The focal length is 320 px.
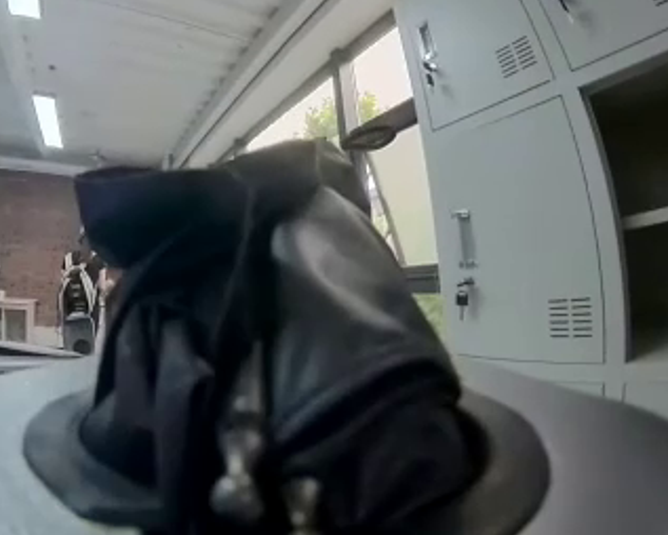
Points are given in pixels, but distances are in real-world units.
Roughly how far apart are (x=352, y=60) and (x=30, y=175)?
4412mm

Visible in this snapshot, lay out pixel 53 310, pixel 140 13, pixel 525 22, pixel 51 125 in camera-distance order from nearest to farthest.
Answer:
1. pixel 525 22
2. pixel 140 13
3. pixel 51 125
4. pixel 53 310

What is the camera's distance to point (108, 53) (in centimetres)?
182.4

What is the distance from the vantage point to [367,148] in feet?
5.945

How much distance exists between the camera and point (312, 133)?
2315mm

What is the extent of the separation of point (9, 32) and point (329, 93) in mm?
2558

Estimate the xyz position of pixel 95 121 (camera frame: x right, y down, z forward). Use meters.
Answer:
(-2.761, -1.583, 2.781)

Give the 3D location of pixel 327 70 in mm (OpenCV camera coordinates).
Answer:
(-11, -1451, 2070)

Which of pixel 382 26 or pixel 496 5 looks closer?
pixel 496 5

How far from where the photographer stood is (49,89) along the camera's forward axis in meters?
2.046

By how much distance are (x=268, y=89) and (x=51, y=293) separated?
12.297ft

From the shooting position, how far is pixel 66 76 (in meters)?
1.944

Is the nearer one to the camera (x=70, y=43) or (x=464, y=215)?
(x=464, y=215)

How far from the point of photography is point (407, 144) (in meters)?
1.663

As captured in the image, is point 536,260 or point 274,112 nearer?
point 536,260

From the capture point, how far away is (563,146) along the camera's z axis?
0.443 m

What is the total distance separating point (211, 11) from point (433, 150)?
2.134 meters

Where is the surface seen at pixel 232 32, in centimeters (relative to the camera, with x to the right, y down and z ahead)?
(-74.9, -178.8, 191.8)

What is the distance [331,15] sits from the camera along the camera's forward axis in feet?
5.146

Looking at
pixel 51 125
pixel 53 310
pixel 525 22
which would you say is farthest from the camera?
pixel 53 310

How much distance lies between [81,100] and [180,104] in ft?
3.583

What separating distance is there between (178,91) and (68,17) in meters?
1.286

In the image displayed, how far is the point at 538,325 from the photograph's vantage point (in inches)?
19.88
